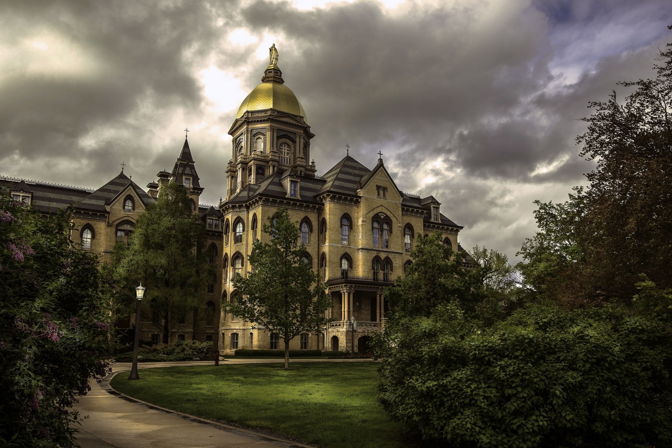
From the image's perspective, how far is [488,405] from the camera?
35.5ft

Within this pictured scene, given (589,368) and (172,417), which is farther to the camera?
(172,417)

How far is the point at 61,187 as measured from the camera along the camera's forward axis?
5709 cm

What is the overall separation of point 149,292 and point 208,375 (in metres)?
20.2

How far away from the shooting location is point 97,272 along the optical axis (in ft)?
34.9

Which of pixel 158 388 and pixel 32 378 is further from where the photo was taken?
pixel 158 388

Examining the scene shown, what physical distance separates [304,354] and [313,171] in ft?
104

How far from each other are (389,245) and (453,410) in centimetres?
4788

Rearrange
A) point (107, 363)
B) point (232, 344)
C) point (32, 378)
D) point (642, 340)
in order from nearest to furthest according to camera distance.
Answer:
point (32, 378) → point (107, 363) → point (642, 340) → point (232, 344)

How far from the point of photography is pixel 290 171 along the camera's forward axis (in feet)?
188

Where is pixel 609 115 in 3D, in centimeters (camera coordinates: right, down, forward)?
(934, -372, 1877)

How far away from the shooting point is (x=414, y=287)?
28.7m

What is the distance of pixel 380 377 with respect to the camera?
47.7 ft

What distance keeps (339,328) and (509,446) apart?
41.7 m

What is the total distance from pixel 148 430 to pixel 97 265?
4.44m

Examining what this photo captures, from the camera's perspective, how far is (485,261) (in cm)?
5316

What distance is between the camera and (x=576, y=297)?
21.8 m

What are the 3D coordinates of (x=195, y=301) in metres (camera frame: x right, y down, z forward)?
(-11.88, 6.56, 46.56)

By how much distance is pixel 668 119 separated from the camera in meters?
17.6

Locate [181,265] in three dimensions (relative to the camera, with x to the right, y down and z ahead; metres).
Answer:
(-13.70, 3.68, 48.59)

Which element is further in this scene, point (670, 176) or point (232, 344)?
point (232, 344)

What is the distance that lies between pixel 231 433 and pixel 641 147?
1496 cm

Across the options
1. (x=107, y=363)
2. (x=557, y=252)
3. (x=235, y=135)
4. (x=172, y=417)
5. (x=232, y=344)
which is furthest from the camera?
(x=235, y=135)
